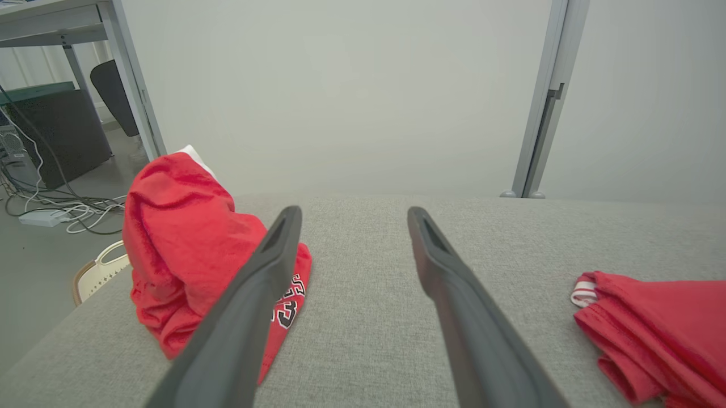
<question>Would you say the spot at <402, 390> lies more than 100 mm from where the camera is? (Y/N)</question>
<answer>Y</answer>
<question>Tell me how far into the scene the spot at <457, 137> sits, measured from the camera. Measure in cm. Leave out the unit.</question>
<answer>65.5</answer>
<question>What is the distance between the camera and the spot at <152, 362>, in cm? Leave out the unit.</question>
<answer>20.3</answer>
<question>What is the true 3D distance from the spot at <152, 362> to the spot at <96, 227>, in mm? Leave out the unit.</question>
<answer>1195</answer>
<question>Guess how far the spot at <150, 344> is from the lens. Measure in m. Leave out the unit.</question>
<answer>0.216</answer>
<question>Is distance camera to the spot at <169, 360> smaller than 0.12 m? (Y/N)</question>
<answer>N</answer>
